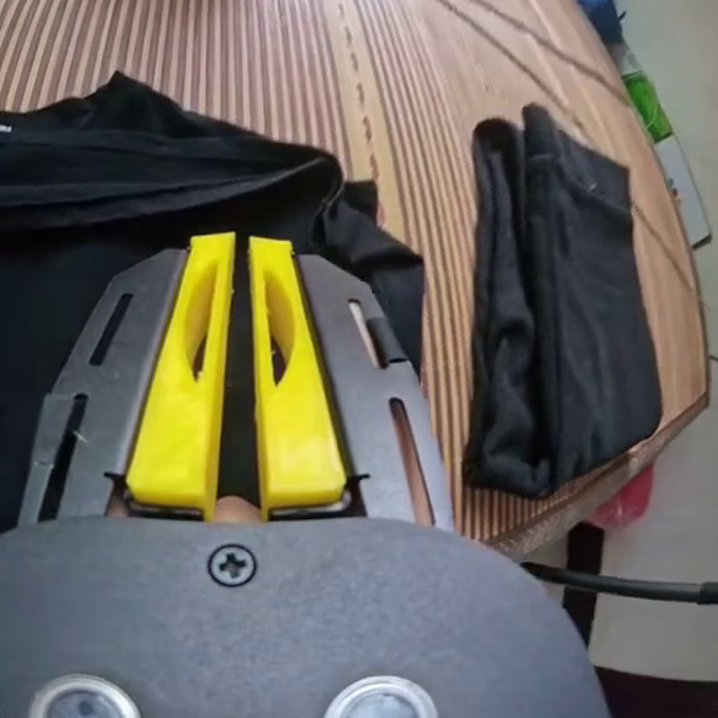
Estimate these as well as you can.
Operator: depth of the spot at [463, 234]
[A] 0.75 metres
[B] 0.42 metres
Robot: [B] 0.42 metres
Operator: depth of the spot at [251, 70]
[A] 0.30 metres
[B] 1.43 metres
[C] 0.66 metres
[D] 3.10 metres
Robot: [A] 0.30 metres
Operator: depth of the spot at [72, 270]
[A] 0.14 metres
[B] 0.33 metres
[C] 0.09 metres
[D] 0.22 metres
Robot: [D] 0.22 metres
